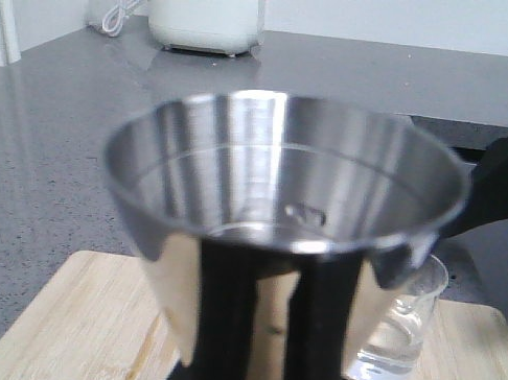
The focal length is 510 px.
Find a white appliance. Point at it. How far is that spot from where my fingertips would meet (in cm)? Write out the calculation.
Where the fingertips would meet: pixel (254, 375), depth ≈ 11.6 cm
White appliance: pixel (227, 26), depth ≈ 93.3 cm
Ahead = object depth − fingertip depth = 93.3 − 11.6 = 81.7 cm
Right of the fingertips ≈ -5.2 cm
Down from the fingertips ≈ -39.9 cm
Total distance = √(ahead² + right² + down²) = √(81.7² + (-5.2)² + (-39.9)²) = 91.1 cm
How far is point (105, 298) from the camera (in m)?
0.30
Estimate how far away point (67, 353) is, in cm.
26.3
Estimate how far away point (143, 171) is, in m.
0.10
